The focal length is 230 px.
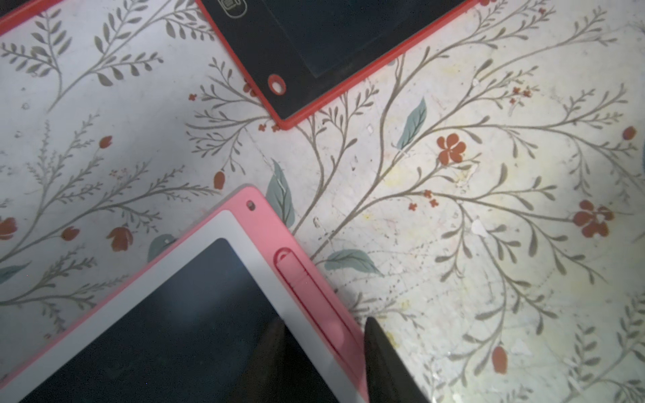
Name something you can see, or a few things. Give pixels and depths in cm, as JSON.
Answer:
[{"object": "stylus", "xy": [299, 276], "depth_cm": 10.2}]

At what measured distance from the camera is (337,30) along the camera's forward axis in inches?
4.79

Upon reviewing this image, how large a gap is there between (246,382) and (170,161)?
9.8 cm

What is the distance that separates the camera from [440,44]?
0.123 m

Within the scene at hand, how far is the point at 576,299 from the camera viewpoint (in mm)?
105

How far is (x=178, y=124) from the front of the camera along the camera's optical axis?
0.377 feet

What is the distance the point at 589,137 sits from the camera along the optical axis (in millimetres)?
116

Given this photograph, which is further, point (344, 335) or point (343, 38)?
point (343, 38)

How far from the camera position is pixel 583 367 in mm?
101

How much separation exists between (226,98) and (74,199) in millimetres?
86

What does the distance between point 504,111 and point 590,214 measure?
0.062 m

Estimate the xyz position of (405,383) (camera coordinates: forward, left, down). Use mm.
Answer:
(62, -23, 47)

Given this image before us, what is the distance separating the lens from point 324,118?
116 millimetres

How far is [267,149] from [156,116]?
0.196ft

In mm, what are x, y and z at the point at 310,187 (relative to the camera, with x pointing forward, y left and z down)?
(111, 6, -6)

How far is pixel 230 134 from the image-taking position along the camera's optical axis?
11.4 centimetres

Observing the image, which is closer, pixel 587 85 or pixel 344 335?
pixel 344 335
